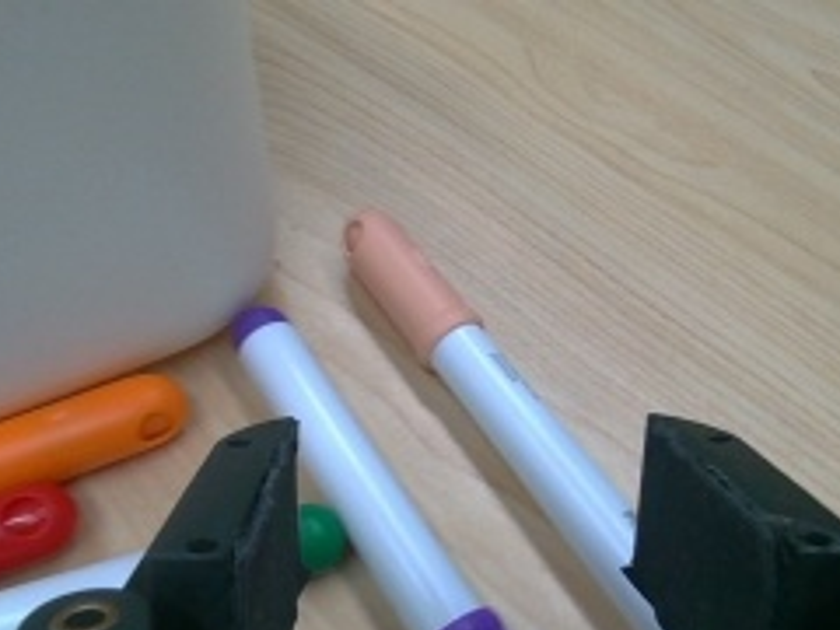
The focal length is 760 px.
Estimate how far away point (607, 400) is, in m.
0.180
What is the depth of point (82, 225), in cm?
13.2
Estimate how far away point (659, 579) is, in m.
0.096
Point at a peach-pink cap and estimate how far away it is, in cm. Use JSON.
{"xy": [418, 299], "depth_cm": 17.9}
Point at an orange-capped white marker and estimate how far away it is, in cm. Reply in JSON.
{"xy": [593, 516], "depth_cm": 15.1}
